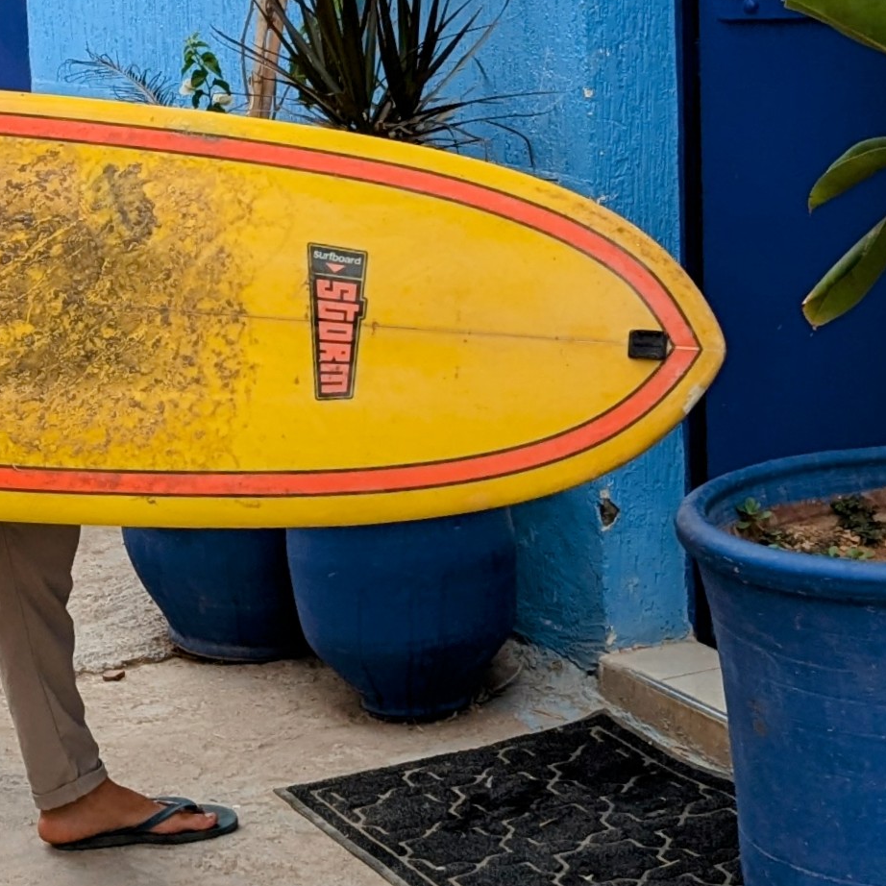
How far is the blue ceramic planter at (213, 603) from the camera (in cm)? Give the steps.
Edges: (123, 529), (302, 652)
Real size ≈ 39.3 cm
Apparent size = sqrt((302 - 123)^2 + (652 - 529)^2) = 217 px
Focal length ≈ 2390 px
Distance = focal length * real size / apparent size = 2390 * 39.3 / 217 = 432.8 cm
